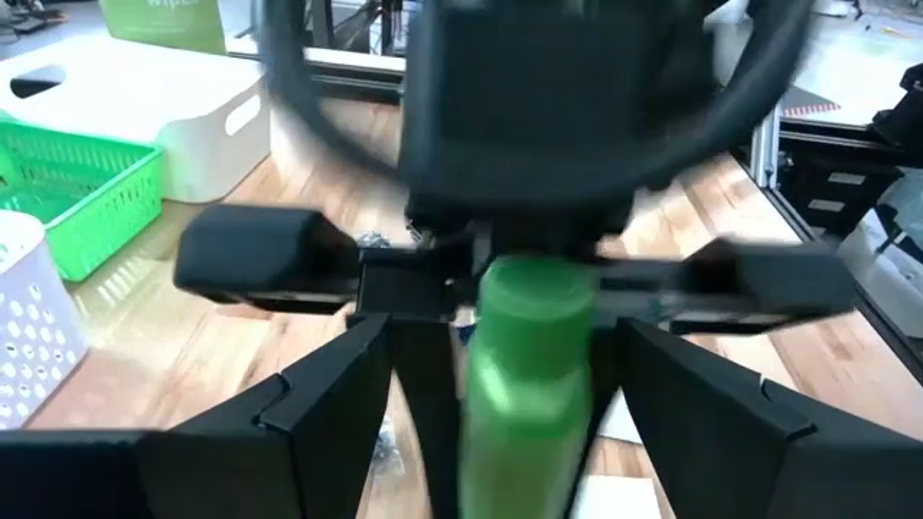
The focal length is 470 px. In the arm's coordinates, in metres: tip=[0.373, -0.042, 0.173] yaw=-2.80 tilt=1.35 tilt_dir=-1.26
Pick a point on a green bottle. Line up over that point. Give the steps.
Green bottle: pixel (527, 401)
Going straight down, the gripper lands at: (507, 344)
Error right in the image ≈ 0.001 m
Error up in the image ≈ -0.021 m
Image right, in the arm's axes = (cos(yaw), sin(yaw)) = (cos(-2.80), sin(-2.80)) = (-0.942, -0.335)
Image up, in the arm's axes = (-sin(yaw), cos(yaw)) = (0.335, -0.942)
Move = error right × image right + error up × image up = 0.001 × (-0.942, -0.335) + (-0.021) × (0.335, -0.942) = (-0.008, 0.019) m
Goal = tip + move = (0.373, -0.042) + (-0.008, 0.019) = (0.365, -0.023) m
Distance to move = √((-0.008)² + 0.019²) = 0.021 m
Lined up before the move (within 0.02 m)? 0.021 ≥ 0.02, so no
